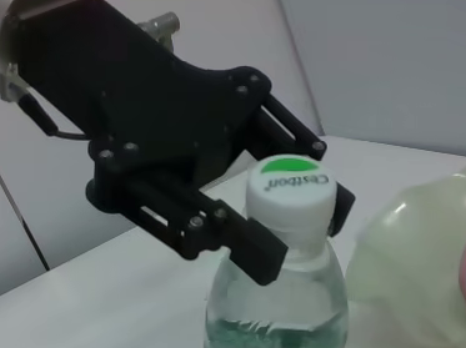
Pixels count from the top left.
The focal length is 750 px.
> To pick up the cap, how wide is it across? Round it. Write numbers in words.
Three centimetres
> Can you estimate how far the cap at 291,190 is from the bottle at 275,337? Round it. Write numbers in words.
Six centimetres
> Say the depth of the bottle. Round it. Write numbers in words.
Thirty-one centimetres
